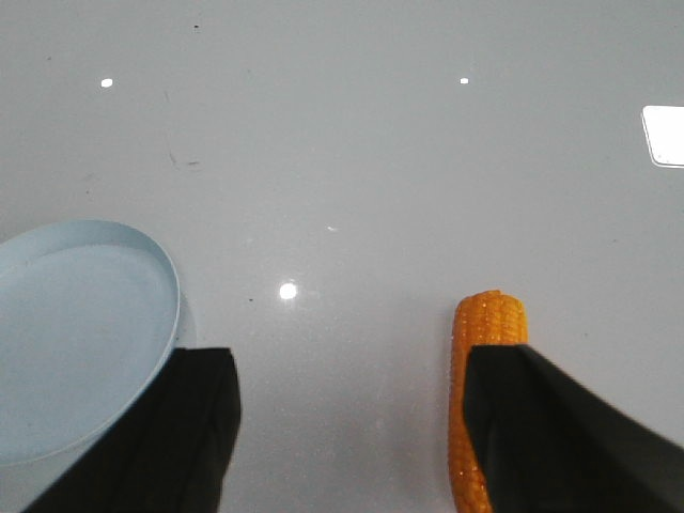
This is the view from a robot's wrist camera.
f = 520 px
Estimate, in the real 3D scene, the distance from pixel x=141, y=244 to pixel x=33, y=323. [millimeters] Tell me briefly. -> About 92 mm, straight-line.
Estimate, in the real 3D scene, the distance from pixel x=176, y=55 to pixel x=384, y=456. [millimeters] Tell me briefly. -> About 460 mm, straight-line.
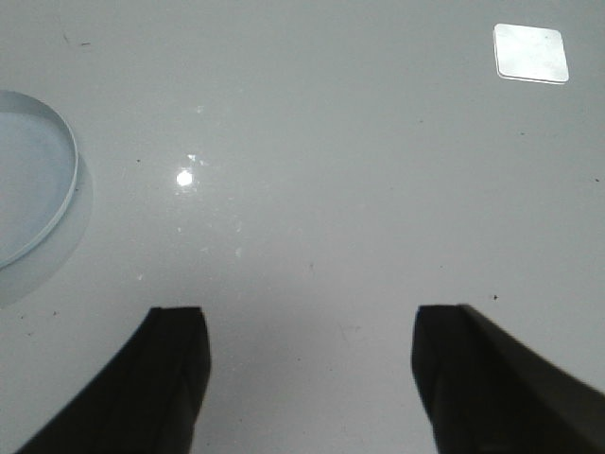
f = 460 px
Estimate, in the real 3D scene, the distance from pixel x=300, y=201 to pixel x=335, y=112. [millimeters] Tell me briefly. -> About 107 mm, straight-line.
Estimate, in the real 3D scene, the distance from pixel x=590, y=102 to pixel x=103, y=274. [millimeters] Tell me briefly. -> About 495 mm, straight-line.
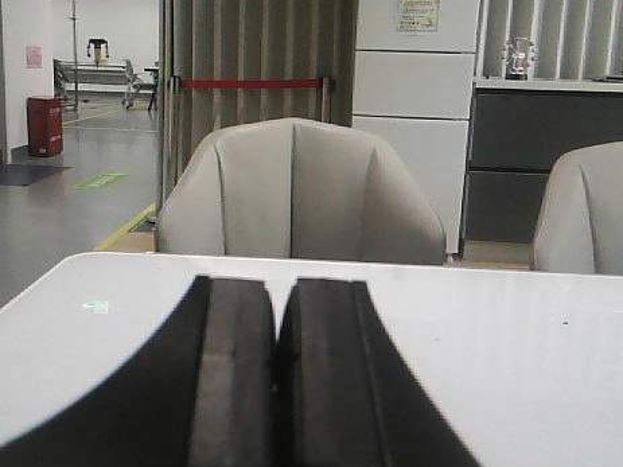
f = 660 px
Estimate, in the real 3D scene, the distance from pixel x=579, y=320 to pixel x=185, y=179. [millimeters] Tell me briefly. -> About 656 mm, straight-line.
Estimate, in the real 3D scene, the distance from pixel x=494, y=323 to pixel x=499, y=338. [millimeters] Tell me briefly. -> About 37 mm, straight-line.
